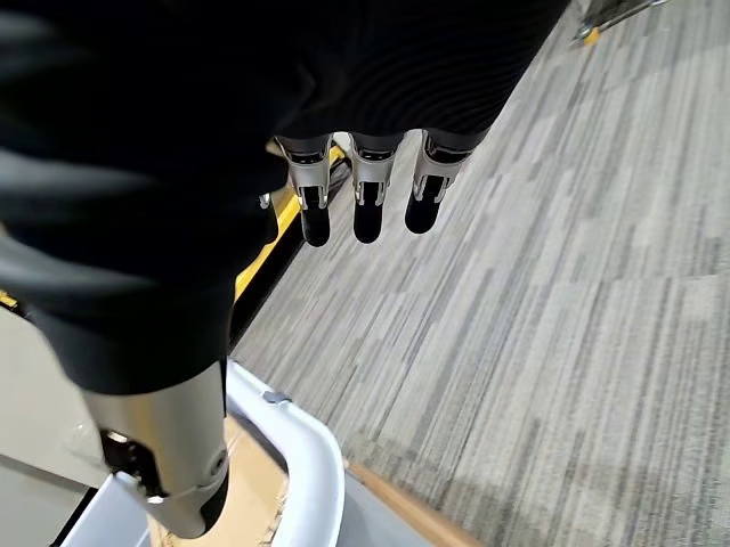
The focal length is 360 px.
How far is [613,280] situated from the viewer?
583mm

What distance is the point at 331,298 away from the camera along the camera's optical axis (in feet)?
3.778

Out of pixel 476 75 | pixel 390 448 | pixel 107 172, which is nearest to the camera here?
pixel 107 172

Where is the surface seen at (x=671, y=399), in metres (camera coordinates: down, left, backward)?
(0.133, -0.399, -0.444)

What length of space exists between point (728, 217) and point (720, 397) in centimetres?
28.3

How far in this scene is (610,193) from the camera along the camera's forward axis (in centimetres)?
69.9

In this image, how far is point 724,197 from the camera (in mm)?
542

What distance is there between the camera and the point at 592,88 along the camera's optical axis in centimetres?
89.9

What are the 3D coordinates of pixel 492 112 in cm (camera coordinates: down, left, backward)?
(-4.4, -3.5, -8.8)

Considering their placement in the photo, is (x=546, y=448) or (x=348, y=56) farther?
(x=546, y=448)

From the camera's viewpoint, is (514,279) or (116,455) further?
(514,279)

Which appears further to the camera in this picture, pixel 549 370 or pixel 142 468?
pixel 549 370

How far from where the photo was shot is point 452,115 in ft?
0.277

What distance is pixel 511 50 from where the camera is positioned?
0.069 m

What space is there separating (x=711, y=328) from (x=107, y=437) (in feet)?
2.092

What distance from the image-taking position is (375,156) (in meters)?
0.152

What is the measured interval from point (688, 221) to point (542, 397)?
1.177 feet

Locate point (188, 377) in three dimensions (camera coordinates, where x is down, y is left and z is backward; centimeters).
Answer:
(1.7, 3.1, -7.0)

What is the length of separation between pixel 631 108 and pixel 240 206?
41.44 inches

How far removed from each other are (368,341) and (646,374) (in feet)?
1.806

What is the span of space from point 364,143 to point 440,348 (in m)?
0.653

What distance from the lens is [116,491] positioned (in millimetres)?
387

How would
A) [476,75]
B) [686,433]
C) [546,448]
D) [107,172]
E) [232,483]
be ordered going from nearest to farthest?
1. [107,172]
2. [476,75]
3. [232,483]
4. [686,433]
5. [546,448]
